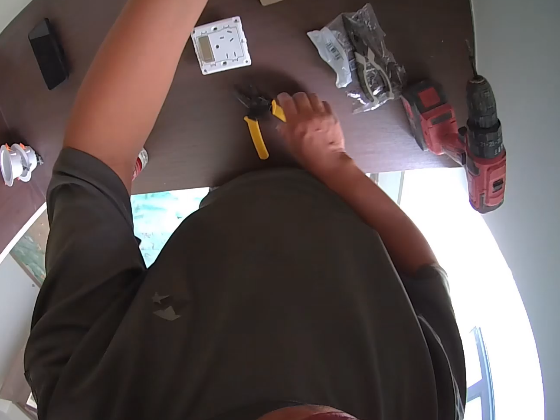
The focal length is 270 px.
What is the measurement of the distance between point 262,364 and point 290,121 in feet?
1.048

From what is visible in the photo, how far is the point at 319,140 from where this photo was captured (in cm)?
37.5

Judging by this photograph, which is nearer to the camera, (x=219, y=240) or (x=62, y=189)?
(x=62, y=189)

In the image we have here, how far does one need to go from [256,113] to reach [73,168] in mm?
333

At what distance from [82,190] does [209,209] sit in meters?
0.182

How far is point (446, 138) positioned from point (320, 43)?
250 millimetres

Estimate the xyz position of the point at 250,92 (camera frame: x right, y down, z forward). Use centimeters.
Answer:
(-4.6, -20.3, 42.5)

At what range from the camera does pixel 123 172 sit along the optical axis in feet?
0.704

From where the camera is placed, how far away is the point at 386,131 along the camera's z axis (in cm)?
46.3

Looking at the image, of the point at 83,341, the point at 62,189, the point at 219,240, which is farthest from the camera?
the point at 219,240

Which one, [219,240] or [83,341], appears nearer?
[83,341]

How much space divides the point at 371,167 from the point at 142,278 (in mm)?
453

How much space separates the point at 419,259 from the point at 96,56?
1.434ft

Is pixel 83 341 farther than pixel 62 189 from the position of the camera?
No

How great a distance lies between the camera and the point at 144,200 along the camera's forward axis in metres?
1.635

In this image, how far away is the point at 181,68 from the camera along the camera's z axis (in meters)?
0.407

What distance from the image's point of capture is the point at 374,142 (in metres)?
0.475

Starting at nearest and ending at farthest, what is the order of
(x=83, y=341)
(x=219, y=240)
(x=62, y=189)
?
(x=83, y=341) → (x=62, y=189) → (x=219, y=240)

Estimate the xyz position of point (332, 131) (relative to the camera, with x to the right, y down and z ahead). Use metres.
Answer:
(0.080, -0.115, 0.381)

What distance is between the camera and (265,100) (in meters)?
0.431

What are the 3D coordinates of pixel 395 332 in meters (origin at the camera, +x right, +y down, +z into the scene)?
(0.110, 0.111, 0.210)

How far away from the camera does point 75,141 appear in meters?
0.173

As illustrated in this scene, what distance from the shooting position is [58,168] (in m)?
0.172
